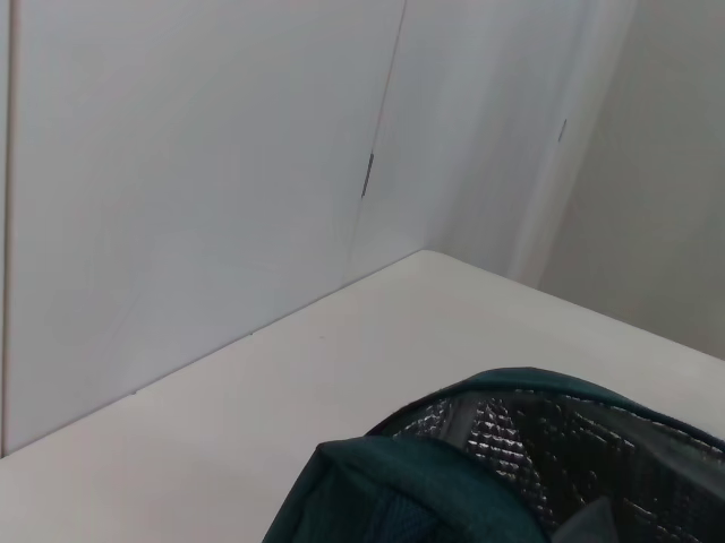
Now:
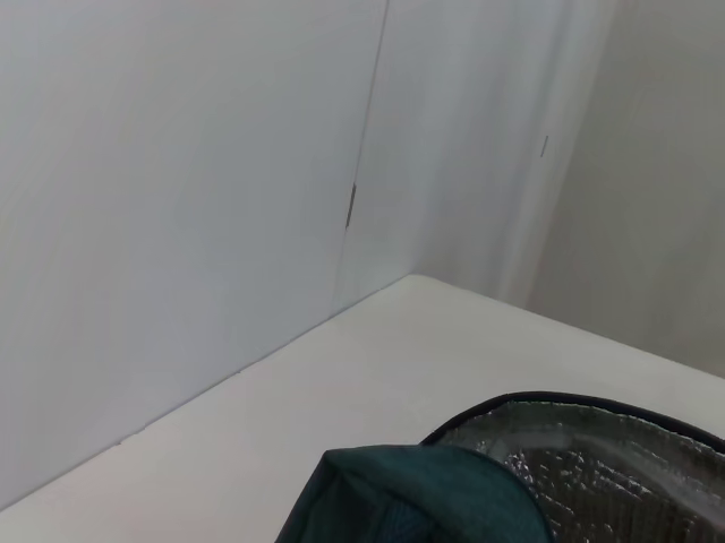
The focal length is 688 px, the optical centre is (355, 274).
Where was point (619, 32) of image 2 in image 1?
[641, 18]
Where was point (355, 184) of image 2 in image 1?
[372, 153]
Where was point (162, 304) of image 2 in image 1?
[180, 258]
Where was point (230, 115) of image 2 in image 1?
[253, 72]
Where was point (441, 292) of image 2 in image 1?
[452, 269]
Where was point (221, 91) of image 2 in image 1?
[246, 46]
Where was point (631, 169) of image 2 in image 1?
[647, 157]
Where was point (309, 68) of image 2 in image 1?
[333, 29]
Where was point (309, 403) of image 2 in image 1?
[319, 366]
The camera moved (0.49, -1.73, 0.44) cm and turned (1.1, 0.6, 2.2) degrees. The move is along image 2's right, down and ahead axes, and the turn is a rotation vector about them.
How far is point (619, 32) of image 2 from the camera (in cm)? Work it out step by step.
In image 1: (641, 18)
Lens distortion: small
With the camera's turn undone = (641, 18) rotated by (-1.1, -0.6, -2.2) degrees = (621, 23)
Parallax in y = 23 - 32 = -9 px, too small to triangulate
Depth ≈ 137.6 cm
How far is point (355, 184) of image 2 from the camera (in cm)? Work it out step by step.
In image 1: (372, 153)
Lens distortion: small
With the camera's turn undone = (372, 153) rotated by (-1.1, -0.6, -2.2) degrees = (360, 166)
Parallax in y = 166 - 184 = -18 px
Pixels from centre = 166 - 274 = -108 px
Depth = (focal length * move down - pixels from centre * move ahead) / parallax = (688 * (-1.73) - (-108) * 0.44) / (-18) = (-1190.24 - (-47.52)) / (-18) = -1142.72 / (-18) = 63.5 cm
